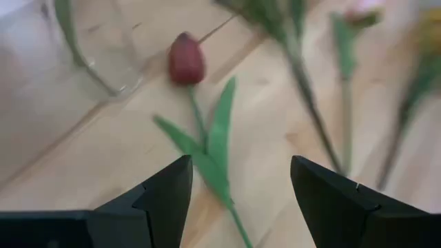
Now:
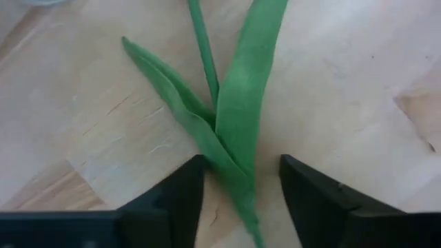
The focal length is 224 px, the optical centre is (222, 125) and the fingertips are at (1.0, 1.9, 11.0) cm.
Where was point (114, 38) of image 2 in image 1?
[147, 116]
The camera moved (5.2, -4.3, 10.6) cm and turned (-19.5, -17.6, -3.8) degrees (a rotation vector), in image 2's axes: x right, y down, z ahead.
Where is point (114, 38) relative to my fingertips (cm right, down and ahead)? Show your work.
Same point in image 1: (147, 116)
Lens distortion: small
Without the rotation = (147, 116) rotated by (19.5, 17.6, 3.8) degrees = (220, 35)
Shift in x = 220 - 114 = 106 px
Pixels from centre = 220 - 222 = -2 px
Depth = (focal length × move right - pixels from centre × move ahead) / shift = (224 × 5.2 - (-2) × 10.6) / 106 = (1164.8 - (-21.2)) / 106 = 1186 / 106 = 11.2 cm
Right of the camera = (x - centre x) × depth / focal length = (114 - 222) × 11.2 / 224 = -5.4 cm
Down from the camera = (y - centre y) × depth / focal length = (38 - 125) × 11.2 / 224 = -4.3 cm
From the fingertips = (right, down, depth) - fingertips = (-5.4, -4.3, 11.2) - (1.0, 1.9, 11.0) = (-6.4, -6.2, 0.2) cm
Would closing now pinch that exact spot? no
